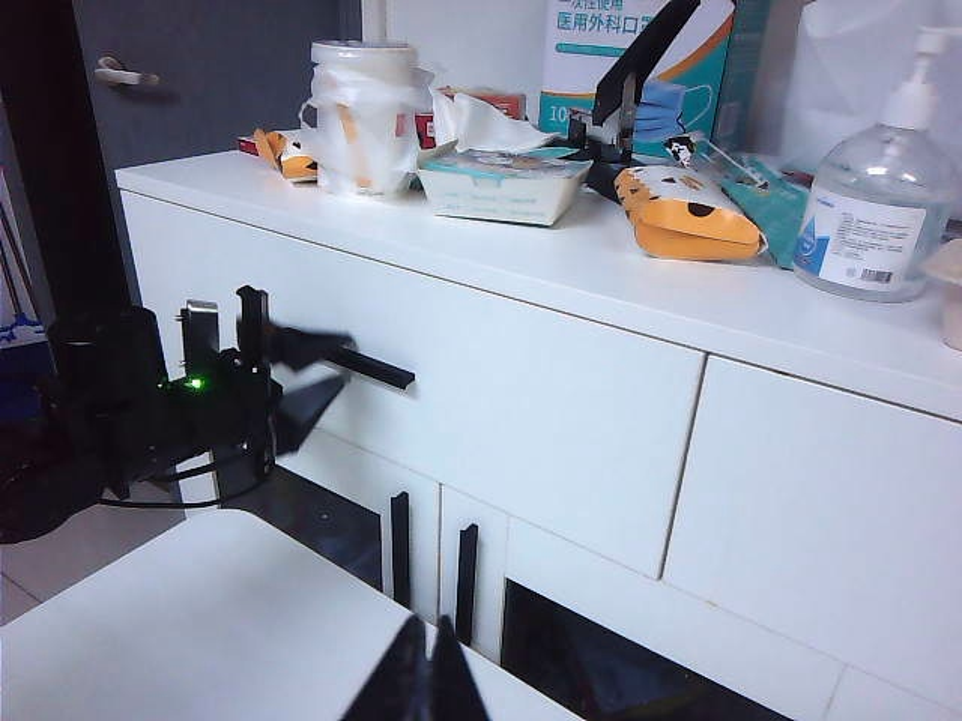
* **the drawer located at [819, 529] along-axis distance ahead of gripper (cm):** 24.3
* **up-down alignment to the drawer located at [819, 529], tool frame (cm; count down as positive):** 22.5
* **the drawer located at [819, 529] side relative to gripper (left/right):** right
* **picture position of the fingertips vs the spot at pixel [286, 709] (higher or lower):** higher
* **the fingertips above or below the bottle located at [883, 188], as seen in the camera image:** below
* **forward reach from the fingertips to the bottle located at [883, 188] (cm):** 35.4
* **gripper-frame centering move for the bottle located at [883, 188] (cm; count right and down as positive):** [24.1, 4.8]
